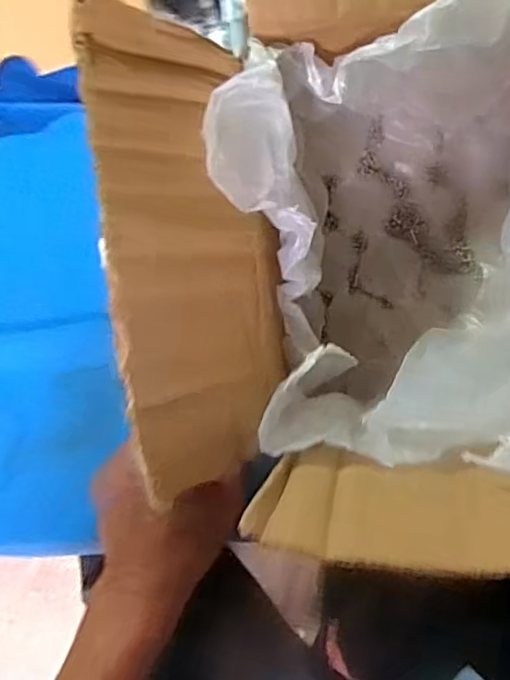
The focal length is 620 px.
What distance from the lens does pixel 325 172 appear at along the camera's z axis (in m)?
0.358

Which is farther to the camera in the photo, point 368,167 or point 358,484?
point 368,167

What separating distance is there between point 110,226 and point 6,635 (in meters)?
1.060

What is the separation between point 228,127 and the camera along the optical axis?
0.260 metres

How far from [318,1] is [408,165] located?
4.44 inches

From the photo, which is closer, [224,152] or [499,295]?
[224,152]

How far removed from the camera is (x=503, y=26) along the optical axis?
10.34 inches

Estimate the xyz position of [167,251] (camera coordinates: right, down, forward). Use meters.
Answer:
(-0.033, -0.036, 0.252)

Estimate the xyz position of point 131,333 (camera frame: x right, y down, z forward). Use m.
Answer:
(-0.045, -0.003, 0.238)

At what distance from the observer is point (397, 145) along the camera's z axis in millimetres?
348

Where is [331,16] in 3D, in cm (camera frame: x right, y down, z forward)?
(3.5, -14.3, 26.9)

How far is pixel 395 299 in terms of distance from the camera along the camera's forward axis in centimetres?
35.4

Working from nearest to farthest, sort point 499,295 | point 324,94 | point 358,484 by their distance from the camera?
point 358,484, point 324,94, point 499,295

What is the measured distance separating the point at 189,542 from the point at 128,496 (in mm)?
50

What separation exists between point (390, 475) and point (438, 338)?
0.095 metres

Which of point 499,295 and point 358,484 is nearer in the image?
point 358,484

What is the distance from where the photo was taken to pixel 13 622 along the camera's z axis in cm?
110.6

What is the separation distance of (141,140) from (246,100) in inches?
2.00

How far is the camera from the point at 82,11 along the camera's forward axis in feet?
0.765

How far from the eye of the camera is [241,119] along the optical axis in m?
0.262

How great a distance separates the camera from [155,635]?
15.56 inches

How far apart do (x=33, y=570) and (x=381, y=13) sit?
1101 millimetres

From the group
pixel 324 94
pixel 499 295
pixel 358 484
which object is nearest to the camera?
pixel 358 484
